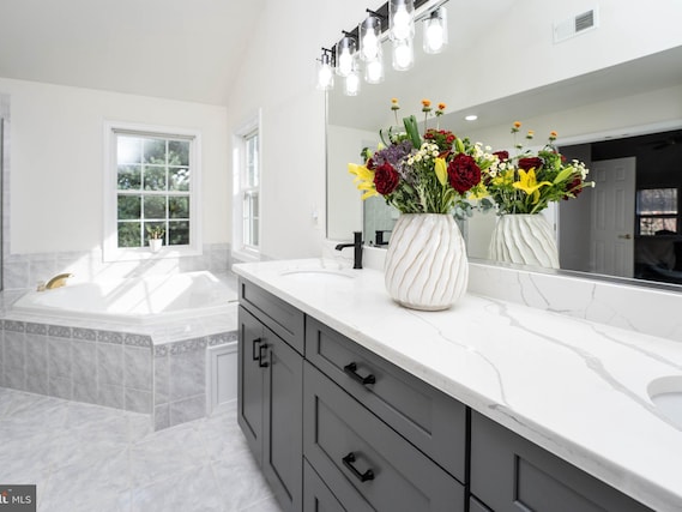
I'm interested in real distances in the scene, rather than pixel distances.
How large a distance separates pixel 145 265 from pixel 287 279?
2.86 metres

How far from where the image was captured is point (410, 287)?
106 centimetres

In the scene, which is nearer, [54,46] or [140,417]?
[140,417]

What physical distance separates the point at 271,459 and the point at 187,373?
87 cm

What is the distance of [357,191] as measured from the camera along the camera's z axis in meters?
1.94

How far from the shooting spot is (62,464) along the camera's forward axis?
1.74m

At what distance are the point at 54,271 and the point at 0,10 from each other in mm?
2054

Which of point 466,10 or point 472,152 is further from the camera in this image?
point 466,10

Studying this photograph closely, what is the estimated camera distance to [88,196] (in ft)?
11.5

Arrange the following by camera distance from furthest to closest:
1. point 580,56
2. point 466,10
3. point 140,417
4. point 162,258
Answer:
point 162,258 → point 140,417 → point 466,10 → point 580,56

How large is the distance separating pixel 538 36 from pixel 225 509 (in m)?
1.96

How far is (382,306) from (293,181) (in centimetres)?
174

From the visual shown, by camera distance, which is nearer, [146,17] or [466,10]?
[466,10]

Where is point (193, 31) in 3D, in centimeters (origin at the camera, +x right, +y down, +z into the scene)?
(-125, -190, 319)

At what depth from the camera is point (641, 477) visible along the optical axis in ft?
1.26

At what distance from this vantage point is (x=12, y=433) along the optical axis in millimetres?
1968

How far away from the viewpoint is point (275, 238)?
9.68 feet

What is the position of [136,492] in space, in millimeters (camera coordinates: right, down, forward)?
(-867, 998, 1584)

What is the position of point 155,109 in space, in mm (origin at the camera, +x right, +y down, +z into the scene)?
(-1857, -1459, 3747)

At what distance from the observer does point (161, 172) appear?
392 cm

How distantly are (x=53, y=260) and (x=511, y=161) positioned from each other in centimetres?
388

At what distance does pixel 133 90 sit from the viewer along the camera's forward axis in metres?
3.59

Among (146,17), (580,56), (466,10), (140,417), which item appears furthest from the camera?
(146,17)
